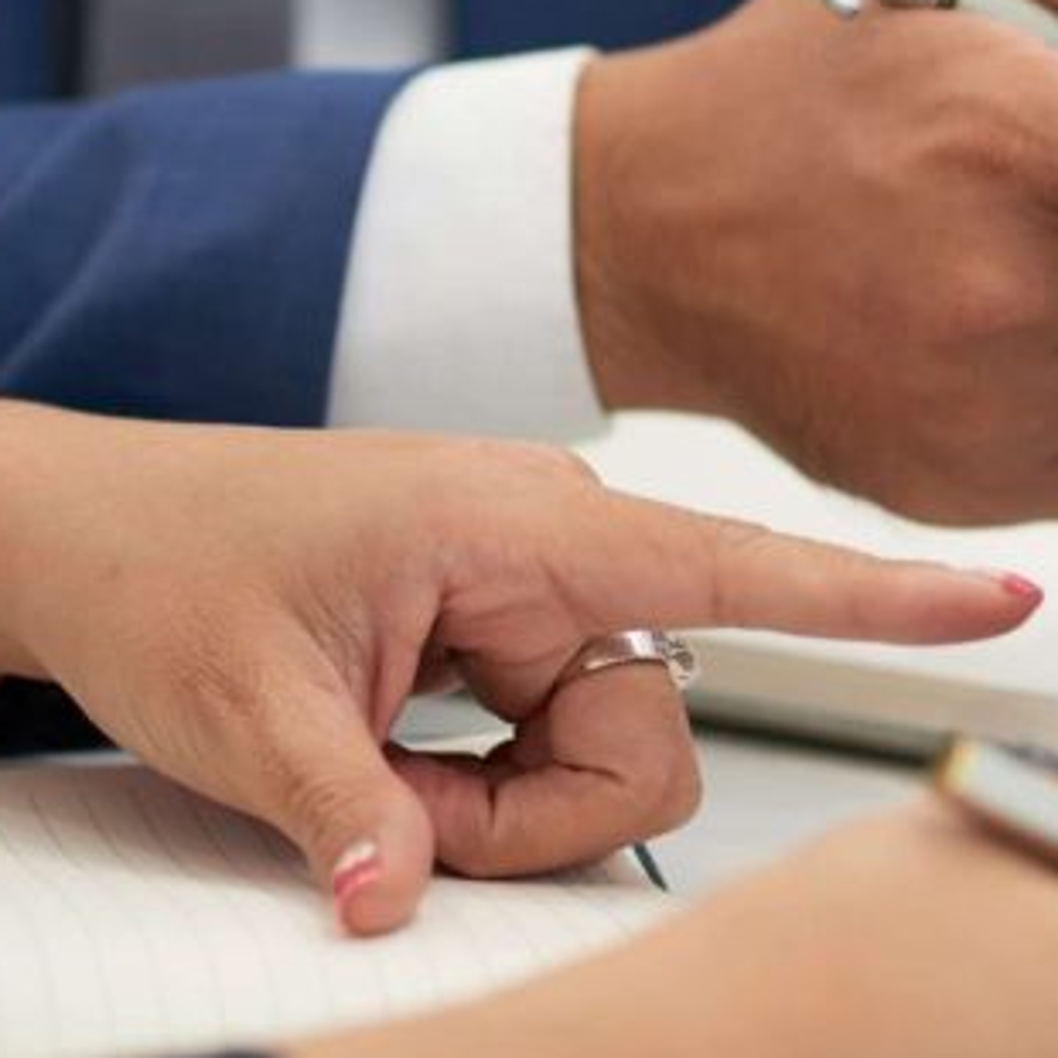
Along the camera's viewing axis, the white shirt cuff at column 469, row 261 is 90.9 centimetres out.
